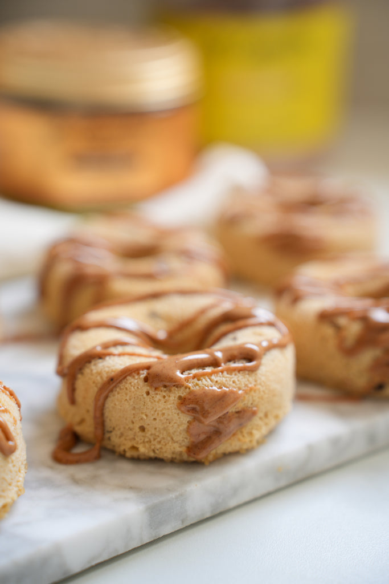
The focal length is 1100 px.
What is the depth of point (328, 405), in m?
0.375
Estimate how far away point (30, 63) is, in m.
0.470
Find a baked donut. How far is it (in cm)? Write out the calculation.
Location: (174, 377)
Edges: (58, 396), (293, 360)
Span in the image = √((293 - 58)² + (396 - 360)²) = 238 px
True span ≈ 7.5 cm
Distance = focal length × true span / span in the image = 1100 × 7.5 / 238 = 34.7 cm
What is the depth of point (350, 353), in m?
0.372
